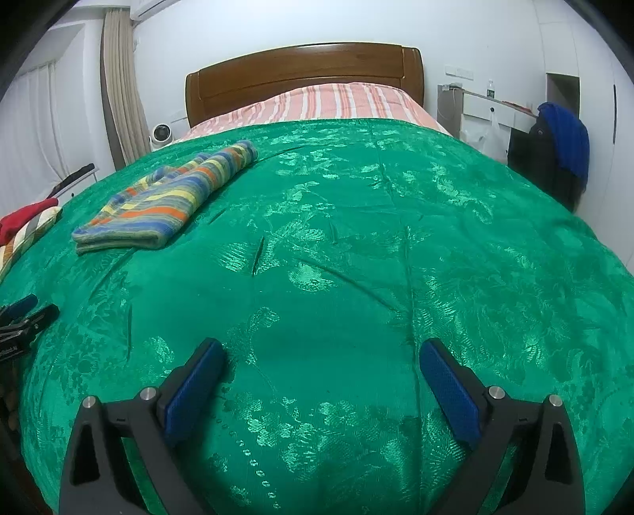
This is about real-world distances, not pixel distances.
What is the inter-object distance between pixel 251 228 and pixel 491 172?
38.2 cm

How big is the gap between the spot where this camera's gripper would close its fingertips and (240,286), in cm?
5.9

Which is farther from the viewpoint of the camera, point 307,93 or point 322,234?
point 307,93

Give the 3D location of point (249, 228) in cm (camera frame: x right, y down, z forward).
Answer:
(-5.8, -3.9, 19.9)

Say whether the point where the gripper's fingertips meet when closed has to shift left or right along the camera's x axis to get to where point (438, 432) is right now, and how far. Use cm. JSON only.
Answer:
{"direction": "right", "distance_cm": 4.6}

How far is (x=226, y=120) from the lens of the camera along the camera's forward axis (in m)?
1.411

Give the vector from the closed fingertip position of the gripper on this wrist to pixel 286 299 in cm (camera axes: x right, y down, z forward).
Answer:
(-1.9, -2.3, 0.7)

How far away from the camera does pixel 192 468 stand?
67 mm

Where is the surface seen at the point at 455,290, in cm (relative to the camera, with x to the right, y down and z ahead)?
(8.3, 0.9, 13.5)

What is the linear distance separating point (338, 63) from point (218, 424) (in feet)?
6.364

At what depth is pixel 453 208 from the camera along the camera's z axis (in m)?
0.217

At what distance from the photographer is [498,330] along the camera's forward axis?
0.109m

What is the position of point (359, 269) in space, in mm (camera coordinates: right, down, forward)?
(25, -3, 152)

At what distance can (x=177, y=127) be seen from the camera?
1692 millimetres

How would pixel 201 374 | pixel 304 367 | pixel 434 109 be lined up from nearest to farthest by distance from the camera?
pixel 201 374 < pixel 304 367 < pixel 434 109

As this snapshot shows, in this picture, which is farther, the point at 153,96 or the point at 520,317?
the point at 153,96

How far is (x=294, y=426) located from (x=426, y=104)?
208.2cm

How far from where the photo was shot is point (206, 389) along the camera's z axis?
87 mm

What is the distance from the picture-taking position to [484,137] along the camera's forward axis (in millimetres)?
1120

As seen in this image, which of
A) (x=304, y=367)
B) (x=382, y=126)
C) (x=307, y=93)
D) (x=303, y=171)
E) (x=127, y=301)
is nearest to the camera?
(x=304, y=367)

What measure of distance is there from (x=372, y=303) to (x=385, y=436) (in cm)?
7.1

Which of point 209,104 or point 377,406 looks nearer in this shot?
point 377,406

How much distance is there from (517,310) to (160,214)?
1.003ft

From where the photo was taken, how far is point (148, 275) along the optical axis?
159mm

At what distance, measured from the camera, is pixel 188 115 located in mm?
1544

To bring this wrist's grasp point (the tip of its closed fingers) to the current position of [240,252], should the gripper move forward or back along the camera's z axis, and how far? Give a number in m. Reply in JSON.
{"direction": "forward", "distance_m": 0.043}
